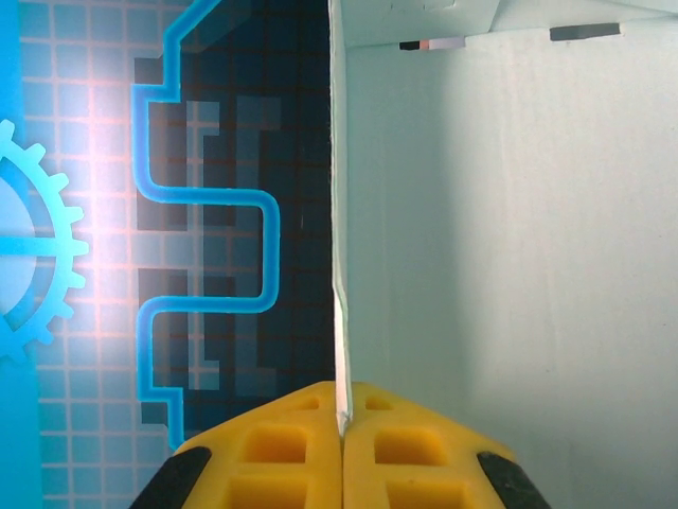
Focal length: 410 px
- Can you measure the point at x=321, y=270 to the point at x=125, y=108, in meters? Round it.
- 0.26 m
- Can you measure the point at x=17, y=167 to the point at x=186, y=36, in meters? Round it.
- 0.22 m
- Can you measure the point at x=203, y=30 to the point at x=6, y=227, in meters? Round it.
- 0.29 m
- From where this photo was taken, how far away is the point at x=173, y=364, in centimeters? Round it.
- 45 cm
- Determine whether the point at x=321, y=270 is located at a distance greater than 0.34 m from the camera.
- yes
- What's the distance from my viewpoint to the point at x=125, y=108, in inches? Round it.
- 16 in
